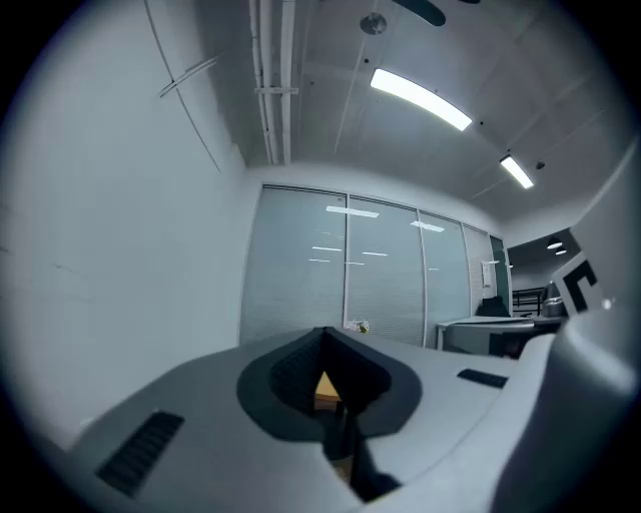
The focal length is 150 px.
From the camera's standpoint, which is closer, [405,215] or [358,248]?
[358,248]

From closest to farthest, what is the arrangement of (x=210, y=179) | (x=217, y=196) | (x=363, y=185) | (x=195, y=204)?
(x=195, y=204) → (x=210, y=179) → (x=217, y=196) → (x=363, y=185)

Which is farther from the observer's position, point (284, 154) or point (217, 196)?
point (284, 154)

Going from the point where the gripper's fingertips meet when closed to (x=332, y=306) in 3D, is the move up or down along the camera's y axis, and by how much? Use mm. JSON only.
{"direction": "down", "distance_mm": 461}

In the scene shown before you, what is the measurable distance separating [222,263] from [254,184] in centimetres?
97.9

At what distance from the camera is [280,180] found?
66.28 inches

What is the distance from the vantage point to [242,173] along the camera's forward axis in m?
1.570

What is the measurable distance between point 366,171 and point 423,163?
4.531 ft

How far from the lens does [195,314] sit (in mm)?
953

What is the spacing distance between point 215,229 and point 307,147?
1.638 metres

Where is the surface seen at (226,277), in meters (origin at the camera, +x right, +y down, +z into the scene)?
(-0.964, 0.201, 1.385)

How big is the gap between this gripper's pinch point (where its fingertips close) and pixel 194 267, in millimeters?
1291

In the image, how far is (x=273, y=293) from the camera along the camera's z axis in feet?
4.825

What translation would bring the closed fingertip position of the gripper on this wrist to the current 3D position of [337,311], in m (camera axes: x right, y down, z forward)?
(0.155, 0.517, 1.431)

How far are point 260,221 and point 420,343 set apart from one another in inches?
97.04

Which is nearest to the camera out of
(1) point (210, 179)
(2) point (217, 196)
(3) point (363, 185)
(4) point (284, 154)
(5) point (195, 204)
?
(5) point (195, 204)

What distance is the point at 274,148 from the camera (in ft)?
4.896

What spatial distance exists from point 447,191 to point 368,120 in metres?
1.900

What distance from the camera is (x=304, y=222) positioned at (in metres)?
1.663

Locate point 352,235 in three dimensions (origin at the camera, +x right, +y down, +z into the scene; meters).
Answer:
(0.353, -0.249, 1.720)

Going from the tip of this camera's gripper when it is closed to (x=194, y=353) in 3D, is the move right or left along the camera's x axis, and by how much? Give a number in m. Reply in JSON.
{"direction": "left", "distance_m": 1.022}

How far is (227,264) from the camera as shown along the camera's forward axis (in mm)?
1411

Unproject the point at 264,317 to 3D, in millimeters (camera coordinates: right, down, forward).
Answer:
(-570, 603, 1411)

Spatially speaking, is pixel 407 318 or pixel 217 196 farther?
pixel 407 318

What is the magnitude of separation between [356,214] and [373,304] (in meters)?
1.072

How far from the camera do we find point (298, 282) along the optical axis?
1.534m

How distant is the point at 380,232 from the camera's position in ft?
5.863
